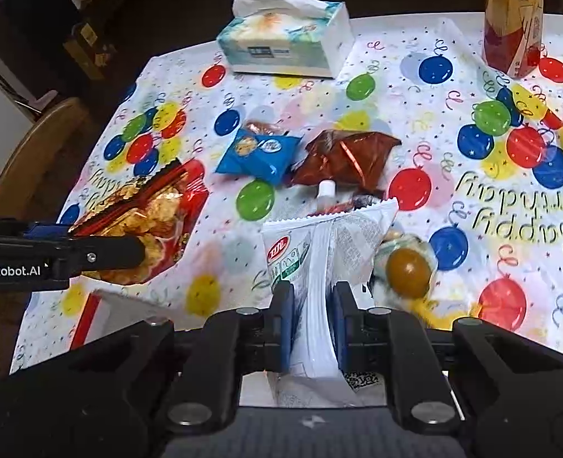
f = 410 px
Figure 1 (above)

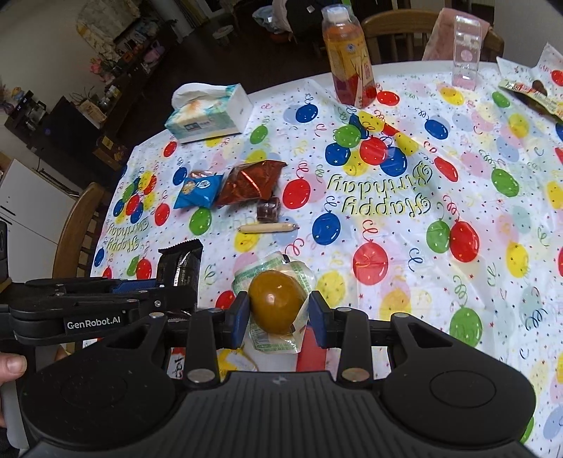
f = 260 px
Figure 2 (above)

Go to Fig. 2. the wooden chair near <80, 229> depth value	62 cm.
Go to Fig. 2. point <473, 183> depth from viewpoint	29 cm.
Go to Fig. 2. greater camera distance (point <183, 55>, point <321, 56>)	Point <183, 55>.
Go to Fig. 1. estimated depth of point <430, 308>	33 cm.
